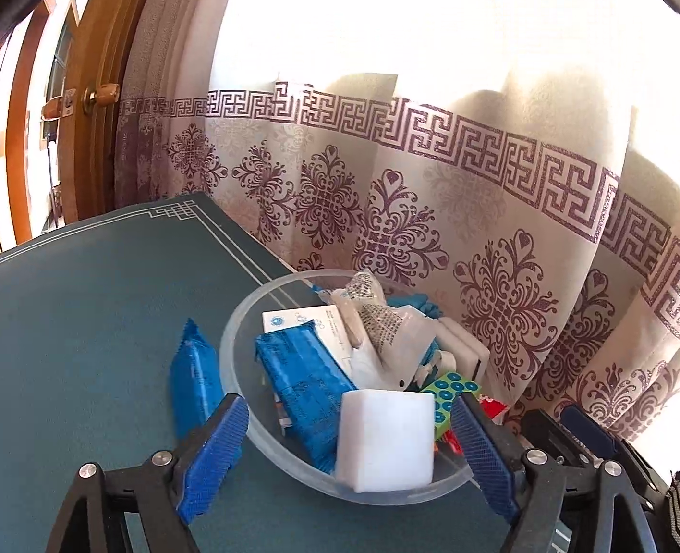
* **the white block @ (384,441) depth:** 12.2 centimeters
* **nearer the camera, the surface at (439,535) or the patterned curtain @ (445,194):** the surface at (439,535)
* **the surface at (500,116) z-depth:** 20.2 centimeters
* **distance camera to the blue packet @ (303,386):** 16.4 centimeters
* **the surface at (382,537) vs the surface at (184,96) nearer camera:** the surface at (382,537)
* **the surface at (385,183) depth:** 26.2 centimeters
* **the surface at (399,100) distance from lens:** 22.5 centimeters
